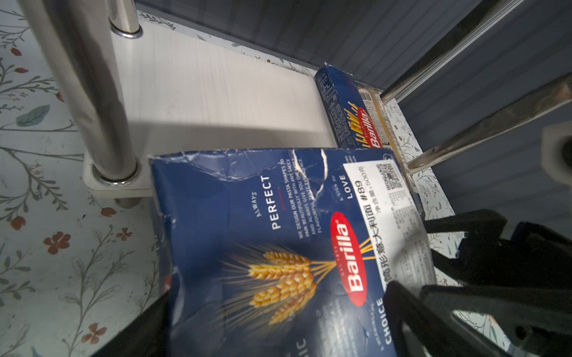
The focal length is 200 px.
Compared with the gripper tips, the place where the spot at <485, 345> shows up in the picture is lower.
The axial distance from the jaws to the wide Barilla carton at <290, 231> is 25 millimeters.
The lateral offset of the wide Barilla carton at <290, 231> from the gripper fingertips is 4 millimeters right.
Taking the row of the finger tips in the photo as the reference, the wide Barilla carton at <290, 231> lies above it.
